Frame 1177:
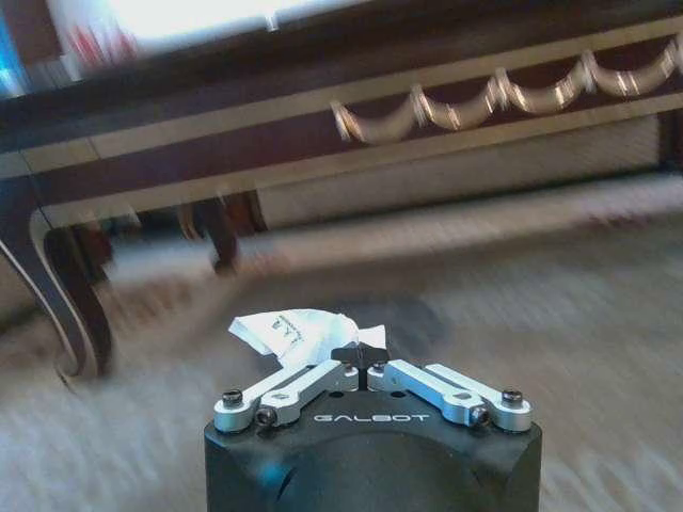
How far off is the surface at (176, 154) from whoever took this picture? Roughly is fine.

about 26 in

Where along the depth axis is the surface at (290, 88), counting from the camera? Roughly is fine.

about 24 in

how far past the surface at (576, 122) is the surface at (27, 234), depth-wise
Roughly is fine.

about 4 in

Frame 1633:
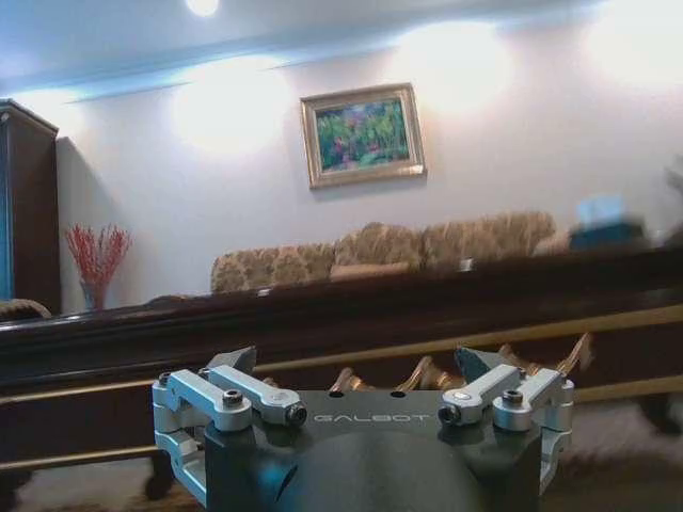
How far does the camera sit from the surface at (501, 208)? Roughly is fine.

about 107 in

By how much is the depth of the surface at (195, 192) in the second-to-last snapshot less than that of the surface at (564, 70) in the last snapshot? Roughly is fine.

85 in

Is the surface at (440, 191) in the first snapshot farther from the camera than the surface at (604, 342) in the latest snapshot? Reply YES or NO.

YES

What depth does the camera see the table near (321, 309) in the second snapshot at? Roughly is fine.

about 23 in

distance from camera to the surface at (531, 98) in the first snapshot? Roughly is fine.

about 23 in

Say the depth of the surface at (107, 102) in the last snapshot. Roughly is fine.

about 120 in

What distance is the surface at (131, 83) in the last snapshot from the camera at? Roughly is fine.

about 120 in

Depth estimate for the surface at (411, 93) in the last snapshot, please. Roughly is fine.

about 113 in

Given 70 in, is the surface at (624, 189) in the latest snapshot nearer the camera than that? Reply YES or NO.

NO

